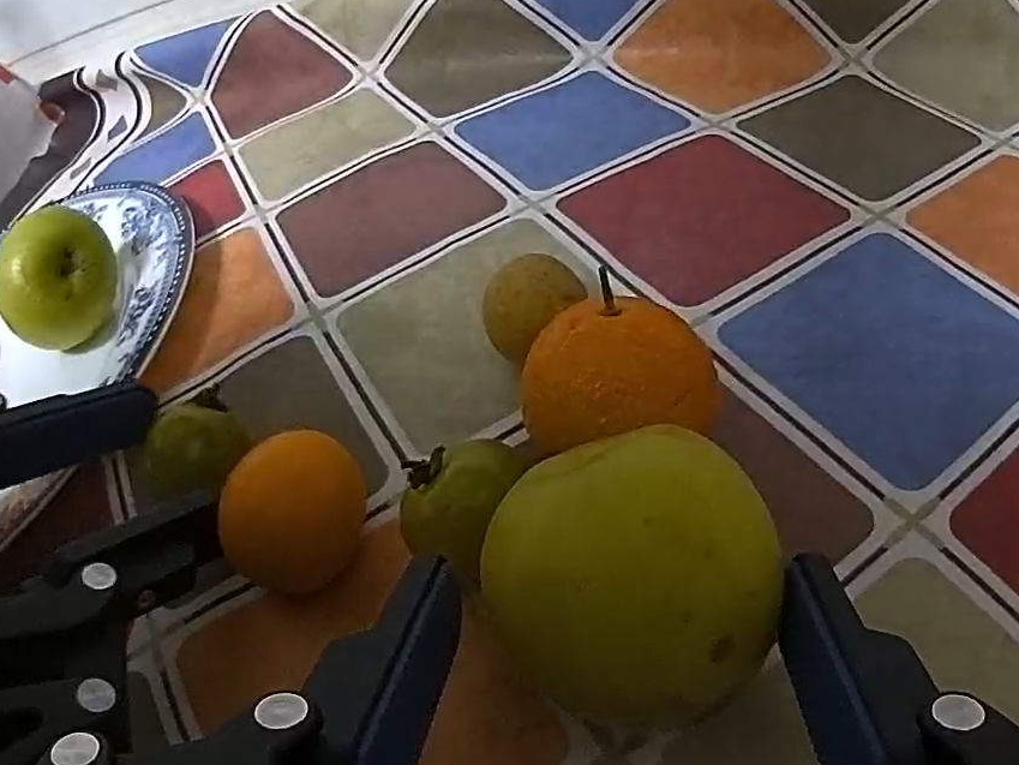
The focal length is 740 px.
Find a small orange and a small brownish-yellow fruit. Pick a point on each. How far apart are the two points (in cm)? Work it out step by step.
Small orange: pixel (297, 494), depth ≈ 14.1 cm
Small brownish-yellow fruit: pixel (531, 287), depth ≈ 17.5 cm
Offset in the image plane ≈ 6.4 cm
Depth offset = 17.5 - 14.1 = 3.4 cm
Straight-line distance = √(offset in the image plane² + depth offset²) = √(6.4² + 3.4²) = 7.2 cm
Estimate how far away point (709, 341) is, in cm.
18.8
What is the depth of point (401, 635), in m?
0.09
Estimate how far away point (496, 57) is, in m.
0.30
